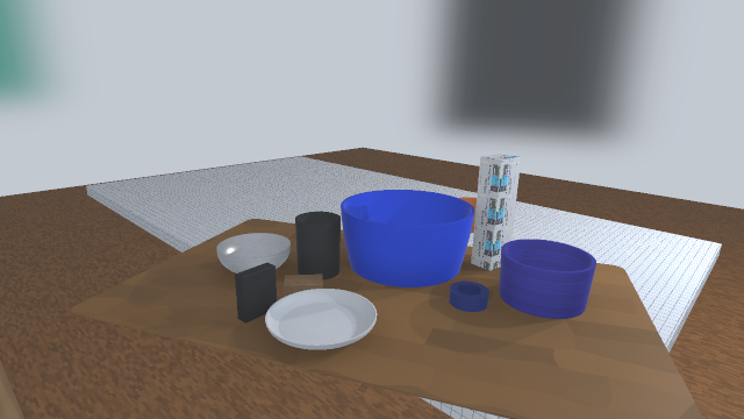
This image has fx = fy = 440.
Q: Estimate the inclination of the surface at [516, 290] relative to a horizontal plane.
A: 87 degrees
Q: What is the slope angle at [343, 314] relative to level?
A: 0 degrees
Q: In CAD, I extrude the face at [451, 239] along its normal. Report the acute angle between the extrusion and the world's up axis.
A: 83 degrees
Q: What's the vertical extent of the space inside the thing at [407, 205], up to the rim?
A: 9.0 cm
